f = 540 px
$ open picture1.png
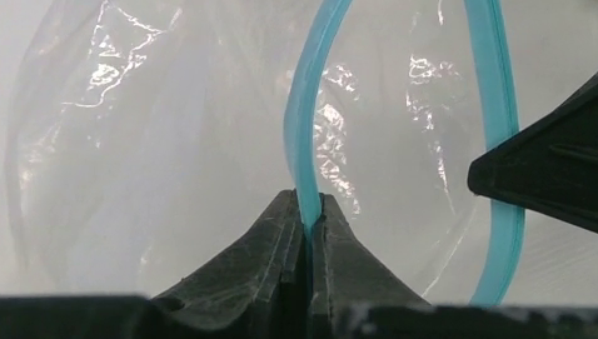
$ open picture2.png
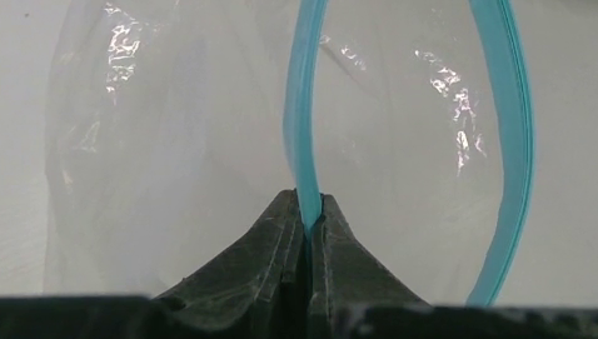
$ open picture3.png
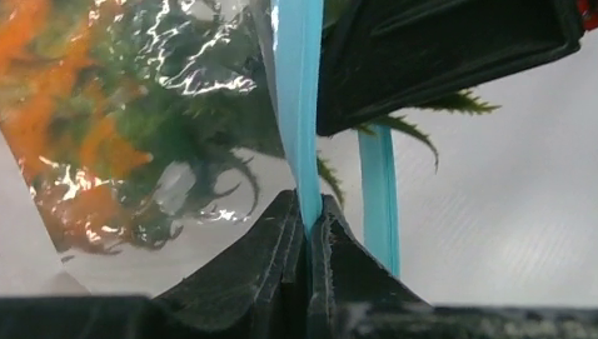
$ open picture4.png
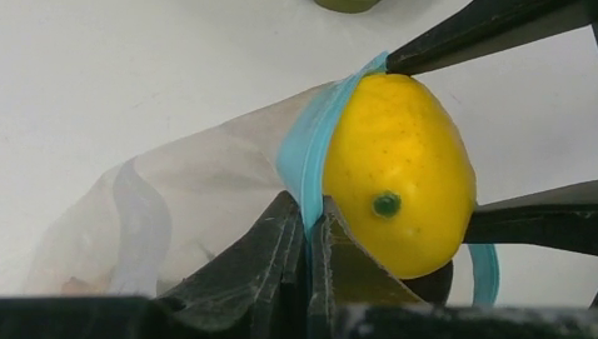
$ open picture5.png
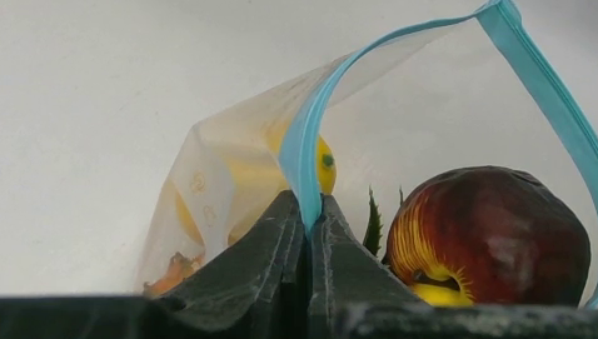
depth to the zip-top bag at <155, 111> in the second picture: 36 centimetres
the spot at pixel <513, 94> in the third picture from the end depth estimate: 42 centimetres
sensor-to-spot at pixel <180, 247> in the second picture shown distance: 32 centimetres
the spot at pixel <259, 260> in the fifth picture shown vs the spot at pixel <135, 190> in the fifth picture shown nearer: the spot at pixel <259, 260> in the fifth picture shown
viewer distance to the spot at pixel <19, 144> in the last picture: 41 centimetres
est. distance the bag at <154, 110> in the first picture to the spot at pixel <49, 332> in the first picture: 34 centimetres
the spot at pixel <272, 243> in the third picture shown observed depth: 10 centimetres
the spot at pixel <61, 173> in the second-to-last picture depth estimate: 41 centimetres
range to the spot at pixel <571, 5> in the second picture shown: 48 centimetres
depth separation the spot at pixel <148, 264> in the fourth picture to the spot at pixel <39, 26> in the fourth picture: 9 centimetres
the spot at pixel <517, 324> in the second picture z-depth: 3 centimetres
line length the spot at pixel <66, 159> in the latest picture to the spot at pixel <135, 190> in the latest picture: 6 centimetres
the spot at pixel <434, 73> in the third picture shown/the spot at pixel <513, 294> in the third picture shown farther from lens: the spot at pixel <513, 294> in the third picture shown
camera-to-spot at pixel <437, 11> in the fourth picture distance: 62 centimetres
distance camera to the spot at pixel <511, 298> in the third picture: 34 centimetres
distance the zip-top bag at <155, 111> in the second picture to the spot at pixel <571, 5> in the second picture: 38 centimetres
